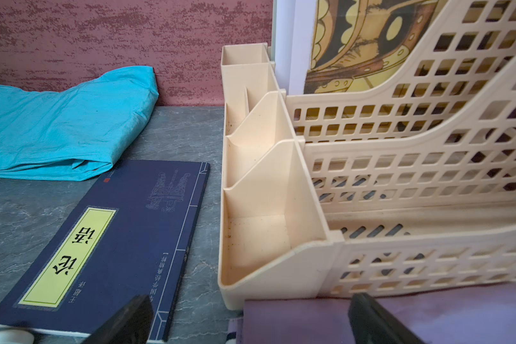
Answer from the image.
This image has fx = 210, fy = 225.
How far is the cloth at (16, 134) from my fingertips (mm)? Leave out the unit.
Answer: 436
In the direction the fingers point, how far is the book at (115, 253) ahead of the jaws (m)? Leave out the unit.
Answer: 0.094
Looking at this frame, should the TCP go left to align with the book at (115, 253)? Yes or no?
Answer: yes
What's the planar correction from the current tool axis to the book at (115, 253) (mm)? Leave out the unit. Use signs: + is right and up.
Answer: (-128, -58)
